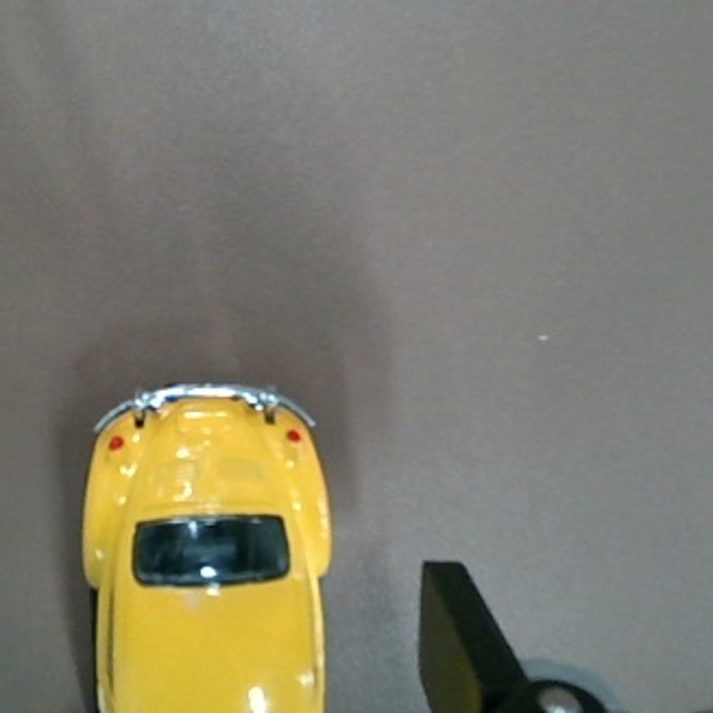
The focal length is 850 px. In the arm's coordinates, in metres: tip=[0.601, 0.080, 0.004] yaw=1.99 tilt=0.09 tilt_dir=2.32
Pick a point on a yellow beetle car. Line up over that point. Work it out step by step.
Yellow beetle car: pixel (203, 530)
Going straight down, the gripper lands at: (180, 580)
Gap right in the picture ≈ 0.004 m
Gap up in the picture ≈ 0.018 m
Picture right, in the arm's axes = (cos(yaw), sin(yaw)) = (cos(1.99), sin(1.99)) = (-0.407, 0.913)
Picture up, in the arm's axes = (-sin(yaw), cos(yaw)) = (-0.913, -0.407)
Move = gap right · picture right + gap up · picture up = 0.004 · (-0.407, 0.913) + 0.018 · (-0.913, -0.407) = (-0.018, -0.004) m
Goal = tip + move = (0.601, 0.080) + (-0.018, -0.004) = (0.583, 0.076) m
Length of the move = √((-0.018)² + (-0.004)²) = 0.018 m
Lined up before the move (within 0.02 m)? 0.018 < 0.02, so yes
